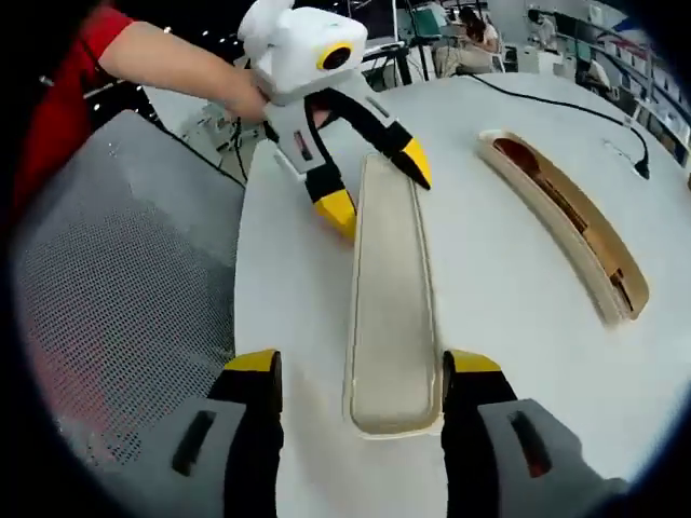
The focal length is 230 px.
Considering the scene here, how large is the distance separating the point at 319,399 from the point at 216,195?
0.313m

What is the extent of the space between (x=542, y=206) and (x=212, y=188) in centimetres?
41.1

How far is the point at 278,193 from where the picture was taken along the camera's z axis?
0.898ft

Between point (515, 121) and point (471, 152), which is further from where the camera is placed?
point (515, 121)

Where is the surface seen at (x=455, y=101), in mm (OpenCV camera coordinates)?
(183, -281, 335)

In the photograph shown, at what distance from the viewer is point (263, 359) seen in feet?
0.298

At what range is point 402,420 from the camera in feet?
0.275

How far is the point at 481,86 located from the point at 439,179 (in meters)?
0.426

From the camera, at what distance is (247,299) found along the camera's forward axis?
0.598ft

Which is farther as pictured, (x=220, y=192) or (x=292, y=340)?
(x=220, y=192)

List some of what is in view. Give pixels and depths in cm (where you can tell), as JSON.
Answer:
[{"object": "wooden spoon", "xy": [522, 159], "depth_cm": 17.0}, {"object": "grey mesh chair", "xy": [107, 270]}]

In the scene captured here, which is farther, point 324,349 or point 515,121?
point 515,121

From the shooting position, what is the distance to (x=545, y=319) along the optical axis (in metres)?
0.108

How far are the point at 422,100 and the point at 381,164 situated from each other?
10.95 inches

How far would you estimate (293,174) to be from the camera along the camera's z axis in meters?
0.151

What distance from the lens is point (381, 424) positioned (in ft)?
0.276

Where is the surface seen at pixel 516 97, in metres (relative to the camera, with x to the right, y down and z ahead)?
(0.345, -0.334, 0.320)

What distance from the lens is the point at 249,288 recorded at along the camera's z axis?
0.189 m
